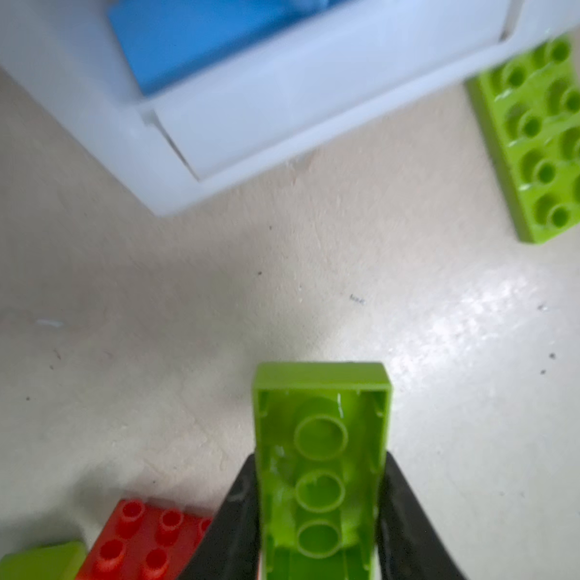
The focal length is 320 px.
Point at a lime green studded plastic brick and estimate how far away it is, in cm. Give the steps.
Location: (321, 403)
Edges: (257, 471), (383, 471)
Size in pixels = 383 - 257 = 126 px
True size ≈ 3.1 cm
Distance = focal length · true size / size in pixels = 320 · 3.1 / 126 = 7.9 cm
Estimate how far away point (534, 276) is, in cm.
13.5
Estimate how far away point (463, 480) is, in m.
0.15
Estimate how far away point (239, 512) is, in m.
0.07
